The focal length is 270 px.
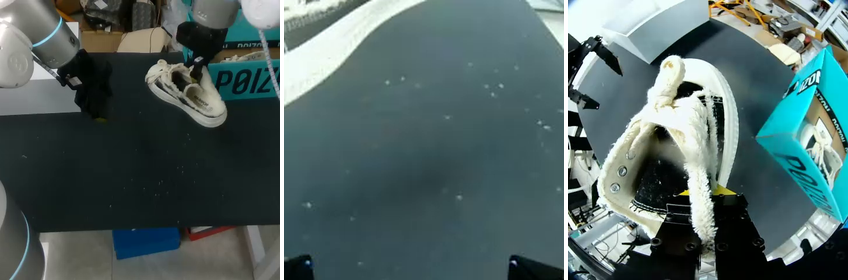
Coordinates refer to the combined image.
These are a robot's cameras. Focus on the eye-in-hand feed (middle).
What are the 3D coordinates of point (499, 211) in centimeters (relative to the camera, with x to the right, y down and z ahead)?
(7.3, 6.7, 24.5)

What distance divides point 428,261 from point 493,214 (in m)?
0.07

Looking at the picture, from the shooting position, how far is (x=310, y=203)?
25.7 centimetres

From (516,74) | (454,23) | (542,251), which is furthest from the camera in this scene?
(454,23)

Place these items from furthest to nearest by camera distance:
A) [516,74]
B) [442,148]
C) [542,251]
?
[516,74], [442,148], [542,251]

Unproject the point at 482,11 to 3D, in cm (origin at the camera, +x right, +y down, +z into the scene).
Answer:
(10.2, -22.3, 42.0)

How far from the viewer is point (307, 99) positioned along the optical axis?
1.085 feet

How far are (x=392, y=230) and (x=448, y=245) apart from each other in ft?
0.18

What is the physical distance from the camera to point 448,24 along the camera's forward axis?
0.40 m

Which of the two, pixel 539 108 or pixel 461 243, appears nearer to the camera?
pixel 461 243

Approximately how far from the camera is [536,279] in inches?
2.98

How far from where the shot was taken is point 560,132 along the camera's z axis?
0.947 ft

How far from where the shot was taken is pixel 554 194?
0.822 ft

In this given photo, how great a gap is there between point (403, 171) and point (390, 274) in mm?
102

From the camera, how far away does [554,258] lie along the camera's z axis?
0.22 m

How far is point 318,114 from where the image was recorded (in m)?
0.32

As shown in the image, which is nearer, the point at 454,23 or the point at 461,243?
the point at 461,243

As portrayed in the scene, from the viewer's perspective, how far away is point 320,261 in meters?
0.23

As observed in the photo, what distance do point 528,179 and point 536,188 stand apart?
0.01m

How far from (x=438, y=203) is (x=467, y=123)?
0.321 ft

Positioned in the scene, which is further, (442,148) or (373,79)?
(373,79)

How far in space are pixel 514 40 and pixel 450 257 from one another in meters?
0.32

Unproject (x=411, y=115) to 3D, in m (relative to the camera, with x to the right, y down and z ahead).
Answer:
(-0.014, -0.028, 0.307)
